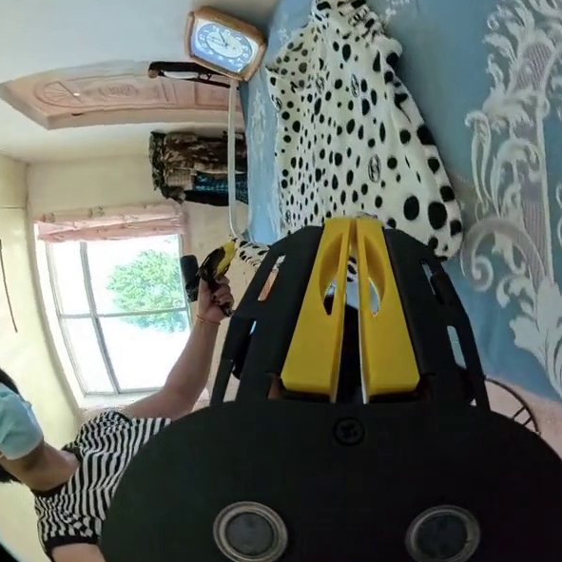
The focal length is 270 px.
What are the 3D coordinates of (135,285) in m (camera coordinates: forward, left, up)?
(3.725, 2.136, -0.145)

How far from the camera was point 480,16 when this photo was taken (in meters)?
0.118

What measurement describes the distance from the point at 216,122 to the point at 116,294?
2883mm

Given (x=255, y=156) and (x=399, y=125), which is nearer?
(x=399, y=125)

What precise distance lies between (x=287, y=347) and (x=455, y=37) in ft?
1.087

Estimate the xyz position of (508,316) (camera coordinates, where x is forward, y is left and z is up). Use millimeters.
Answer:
(184, -201, -43)

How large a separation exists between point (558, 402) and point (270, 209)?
939 millimetres

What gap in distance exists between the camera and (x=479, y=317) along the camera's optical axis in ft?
0.715

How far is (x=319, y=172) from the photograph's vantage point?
0.506m

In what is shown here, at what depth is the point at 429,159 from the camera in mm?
235

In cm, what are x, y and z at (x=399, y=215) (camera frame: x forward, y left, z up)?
(29.9, -14.6, 7.9)

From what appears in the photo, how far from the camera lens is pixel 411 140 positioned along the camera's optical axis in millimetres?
251

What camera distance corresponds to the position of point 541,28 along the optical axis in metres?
0.071

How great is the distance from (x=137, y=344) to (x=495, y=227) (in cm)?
467.3

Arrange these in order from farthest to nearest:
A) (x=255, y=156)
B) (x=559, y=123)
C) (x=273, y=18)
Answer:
(x=255, y=156), (x=273, y=18), (x=559, y=123)

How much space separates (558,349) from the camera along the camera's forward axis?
0.136m

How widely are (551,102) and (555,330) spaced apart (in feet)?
0.623

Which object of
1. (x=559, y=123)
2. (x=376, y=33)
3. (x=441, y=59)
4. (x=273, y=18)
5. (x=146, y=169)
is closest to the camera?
(x=559, y=123)

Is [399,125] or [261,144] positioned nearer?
[399,125]

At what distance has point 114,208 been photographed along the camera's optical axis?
10.443 feet

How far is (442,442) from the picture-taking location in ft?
0.143

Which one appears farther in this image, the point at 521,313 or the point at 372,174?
the point at 372,174

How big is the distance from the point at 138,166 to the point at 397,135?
3.741 meters
